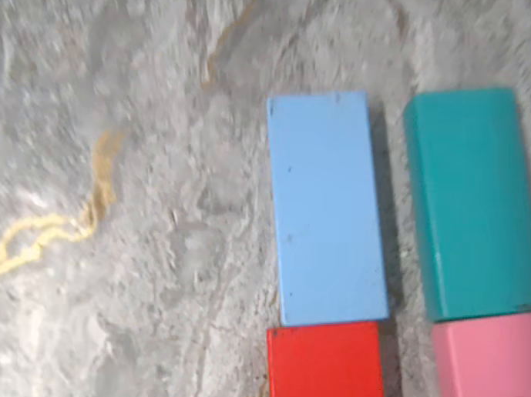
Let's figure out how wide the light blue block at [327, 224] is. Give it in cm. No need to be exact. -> ~3 cm
